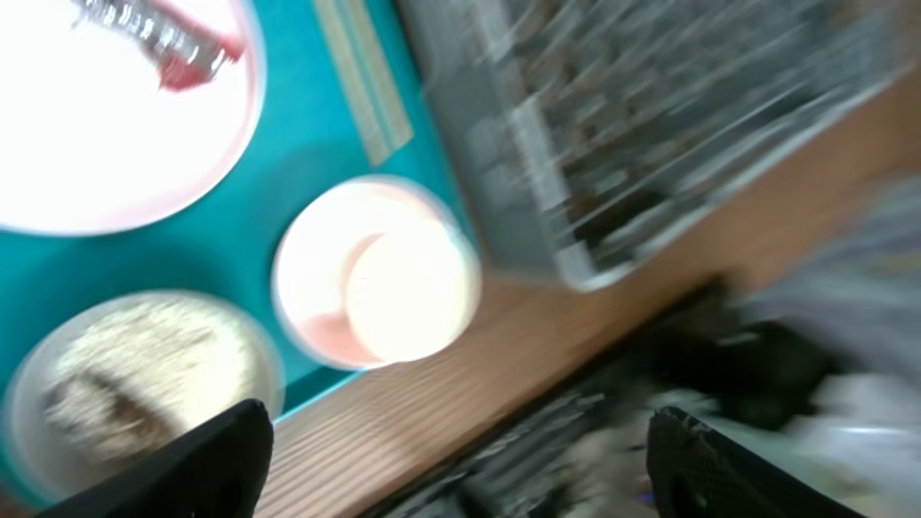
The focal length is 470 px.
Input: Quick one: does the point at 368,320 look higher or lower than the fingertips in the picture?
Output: Higher.
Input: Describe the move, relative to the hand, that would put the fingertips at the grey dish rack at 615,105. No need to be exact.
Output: Right 138 millimeters, up 12 millimeters, forward 369 millimeters.
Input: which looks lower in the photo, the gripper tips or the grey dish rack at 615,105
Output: The gripper tips.
